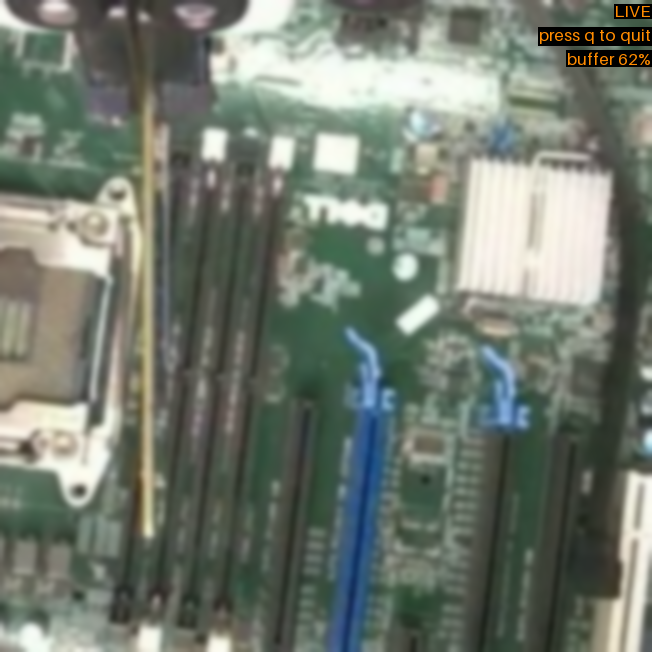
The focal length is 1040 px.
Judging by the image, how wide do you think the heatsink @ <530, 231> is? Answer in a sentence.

The width of the heatsink @ <530, 231> is 4.6 cm.

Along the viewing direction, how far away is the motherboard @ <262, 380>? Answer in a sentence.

From the viewpoint of this photo, the motherboard @ <262, 380> is 32.2 cm away.

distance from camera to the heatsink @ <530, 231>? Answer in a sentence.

The z-distance from the camera to the heatsink @ <530, 231> is 31.7 cm.

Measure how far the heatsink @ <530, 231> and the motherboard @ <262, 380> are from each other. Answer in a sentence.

Measured point to point, the heatsink @ <530, 231> and the motherboard @ <262, 380> are 9.4 cm apart.

